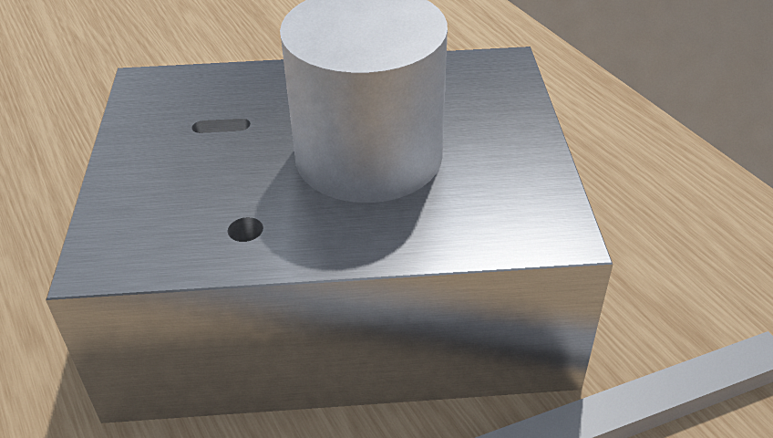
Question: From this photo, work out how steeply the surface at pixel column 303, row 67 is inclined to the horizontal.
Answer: ~90°

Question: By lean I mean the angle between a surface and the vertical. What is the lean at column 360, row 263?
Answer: ~90°

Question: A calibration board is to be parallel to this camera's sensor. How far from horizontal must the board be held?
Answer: ~47°

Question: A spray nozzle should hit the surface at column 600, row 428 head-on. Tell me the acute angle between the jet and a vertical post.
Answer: ~1°

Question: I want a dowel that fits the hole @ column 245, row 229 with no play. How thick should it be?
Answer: ~0.012 metres

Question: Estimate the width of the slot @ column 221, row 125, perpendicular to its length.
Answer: ~0.008 metres

